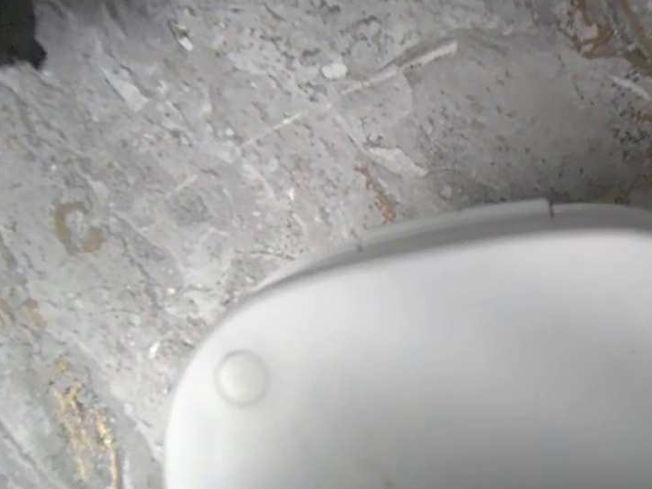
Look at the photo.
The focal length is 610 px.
Compare the depth of point (103, 465) and point (499, 142). Which is farther?
A) point (499, 142)
B) point (103, 465)
B) point (103, 465)
Going by depth from the camera, is point (333, 380) the nearer one relative to point (245, 194)?
A) Yes
B) No
A) Yes
how far apart point (499, 142) and point (245, 194)
A) 6.4 centimeters
B) 3.0 centimeters
A) 6.4 centimeters
nearer the camera? point (476, 56) or point (13, 181)
A) point (13, 181)
B) point (476, 56)
B) point (476, 56)
Can you tell how far point (483, 272) is from the camera?
A) 20.9 centimeters
B) 33.6 centimeters
C) 8.1 centimeters
D) 13.1 centimeters
C) 8.1 centimeters
What is the Euclidean distance between point (476, 56) and point (13, 181)?
A) 18.1 centimeters
B) 12.4 centimeters
B) 12.4 centimeters
